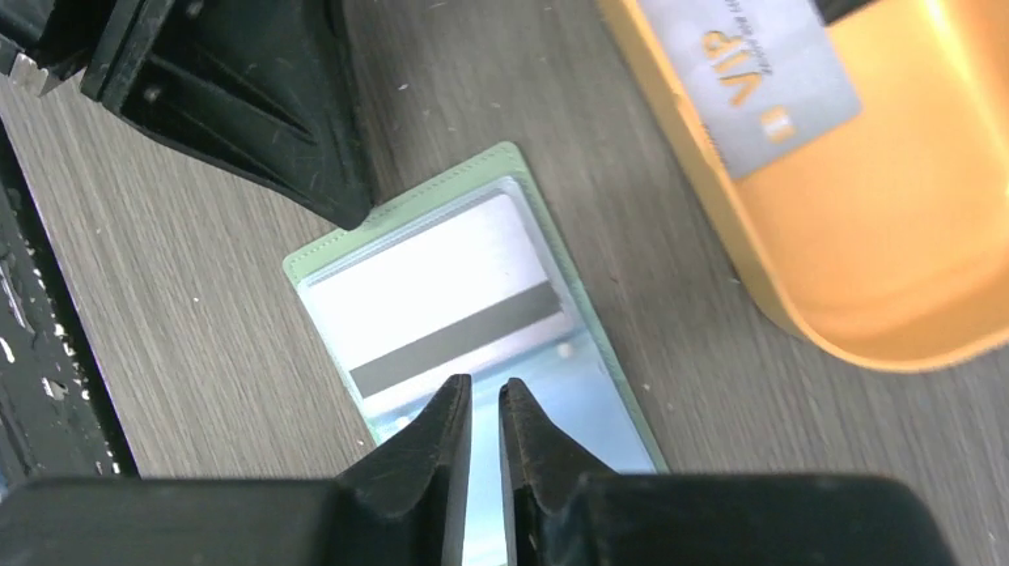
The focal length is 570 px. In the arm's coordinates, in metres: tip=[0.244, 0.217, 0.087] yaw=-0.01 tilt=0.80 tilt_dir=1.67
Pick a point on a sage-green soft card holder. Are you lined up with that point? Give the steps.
Sage-green soft card holder: at (440, 290)
Spot straight below the gripper: (506, 351)
Offset right in the image ≈ -0.026 m
Offset up in the image ≈ 0.025 m
Image right, in the arm's axes = (cos(yaw), sin(yaw)) = (cos(-0.01), sin(-0.01)) = (1.000, -0.010)
Image up, in the arm's axes = (-sin(yaw), cos(yaw)) = (0.010, 1.000)
Move = offset right × image right + offset up × image up = -0.026 × (1.000, -0.010) + 0.025 × (0.010, 1.000) = (-0.026, 0.025) m
Goal = tip + move = (0.244, 0.217) + (-0.026, 0.025) = (0.218, 0.242) m
Length of the move = √((-0.026)² + 0.025²) = 0.036 m
Lined up (within 0.02 m)? 0.036 ≥ 0.02, so no
